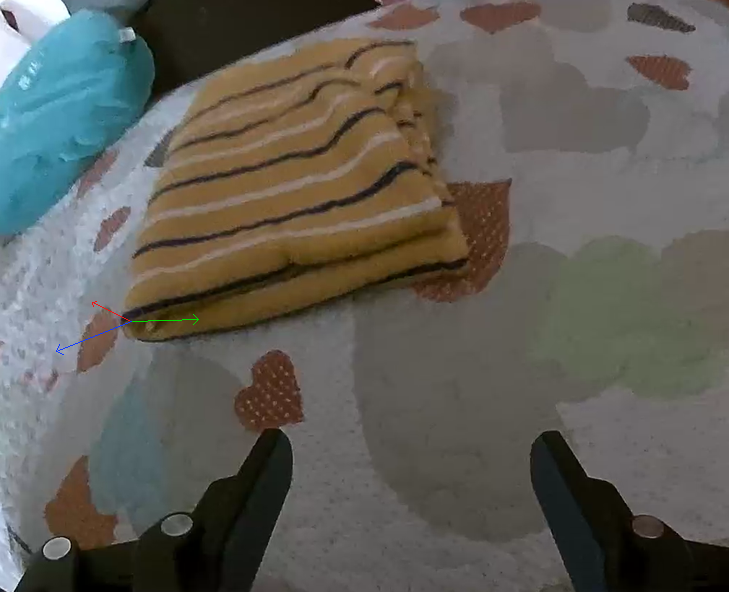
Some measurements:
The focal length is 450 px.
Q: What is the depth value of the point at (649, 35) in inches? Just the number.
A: 12
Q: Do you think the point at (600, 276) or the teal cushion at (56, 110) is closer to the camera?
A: point at (600, 276)
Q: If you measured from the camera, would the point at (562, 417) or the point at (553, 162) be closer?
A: point at (562, 417)
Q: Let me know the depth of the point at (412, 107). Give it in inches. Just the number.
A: 11
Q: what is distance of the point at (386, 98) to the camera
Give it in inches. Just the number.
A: 10
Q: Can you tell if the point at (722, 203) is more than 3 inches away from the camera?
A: Yes.
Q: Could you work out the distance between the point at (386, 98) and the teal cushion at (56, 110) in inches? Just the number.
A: 21
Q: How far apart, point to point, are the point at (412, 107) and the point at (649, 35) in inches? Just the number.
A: 10
